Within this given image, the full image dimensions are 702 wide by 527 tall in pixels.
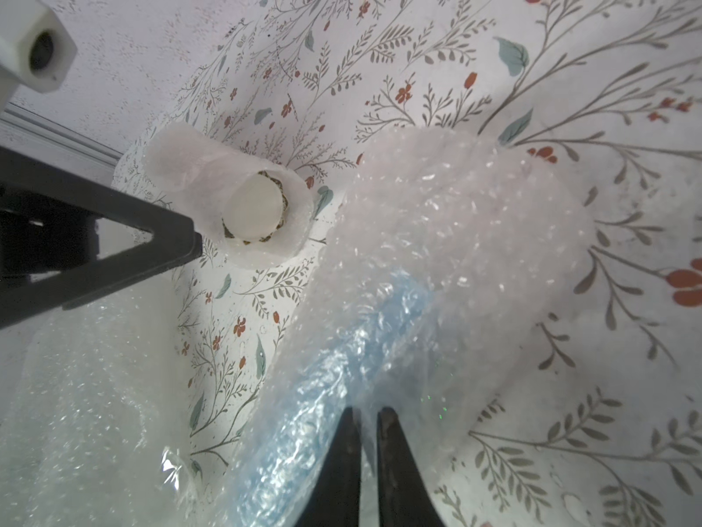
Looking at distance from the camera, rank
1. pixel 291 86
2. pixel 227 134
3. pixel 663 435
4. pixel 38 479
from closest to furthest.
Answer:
1. pixel 663 435
2. pixel 38 479
3. pixel 291 86
4. pixel 227 134

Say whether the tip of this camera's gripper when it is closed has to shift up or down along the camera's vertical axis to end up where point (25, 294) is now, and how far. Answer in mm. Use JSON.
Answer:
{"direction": "up", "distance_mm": 39}

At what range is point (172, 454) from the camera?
0.772 ft

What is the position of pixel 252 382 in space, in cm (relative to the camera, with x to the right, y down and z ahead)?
(-7.6, 8.6, 23.6)

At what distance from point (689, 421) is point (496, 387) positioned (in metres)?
0.06

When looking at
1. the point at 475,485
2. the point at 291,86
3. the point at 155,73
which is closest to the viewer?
the point at 475,485

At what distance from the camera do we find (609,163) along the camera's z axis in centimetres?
12.0

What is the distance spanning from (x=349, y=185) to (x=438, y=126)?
0.236 ft

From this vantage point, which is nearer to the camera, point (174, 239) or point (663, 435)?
point (663, 435)

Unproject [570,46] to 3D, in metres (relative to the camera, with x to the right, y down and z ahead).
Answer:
(0.112, -0.102, 0.140)

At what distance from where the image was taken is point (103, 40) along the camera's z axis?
1.721 feet

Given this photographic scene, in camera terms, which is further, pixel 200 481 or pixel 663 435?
pixel 200 481

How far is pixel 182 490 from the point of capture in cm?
23.6

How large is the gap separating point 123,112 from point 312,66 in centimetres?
59.6

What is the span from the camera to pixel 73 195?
0.380ft

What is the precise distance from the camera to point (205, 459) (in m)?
0.25

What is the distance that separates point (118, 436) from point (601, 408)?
0.29 meters

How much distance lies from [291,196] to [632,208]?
20.4 cm

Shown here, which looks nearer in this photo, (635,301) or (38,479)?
(635,301)

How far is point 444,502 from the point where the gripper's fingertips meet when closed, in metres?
0.07

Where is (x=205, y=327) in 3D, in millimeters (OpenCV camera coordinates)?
(-142, 58, 300)

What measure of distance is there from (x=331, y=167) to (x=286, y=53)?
18.2 cm

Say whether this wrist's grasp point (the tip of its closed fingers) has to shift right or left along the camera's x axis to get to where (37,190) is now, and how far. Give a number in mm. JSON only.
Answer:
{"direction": "left", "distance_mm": 116}

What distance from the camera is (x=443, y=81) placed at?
0.608 ft

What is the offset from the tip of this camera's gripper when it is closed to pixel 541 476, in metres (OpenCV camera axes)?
(0.069, 0.029, 0.016)

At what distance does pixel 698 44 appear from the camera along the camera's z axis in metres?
0.11

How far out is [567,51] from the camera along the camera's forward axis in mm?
141
